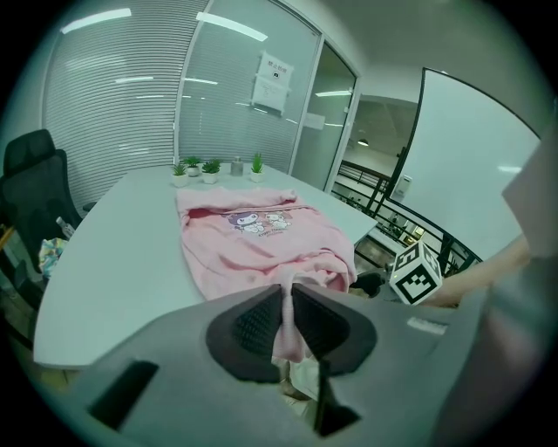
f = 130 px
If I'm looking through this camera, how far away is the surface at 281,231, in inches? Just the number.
12.2
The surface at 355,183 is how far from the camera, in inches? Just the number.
86.6
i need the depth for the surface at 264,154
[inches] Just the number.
46.3
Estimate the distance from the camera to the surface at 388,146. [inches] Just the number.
148.5
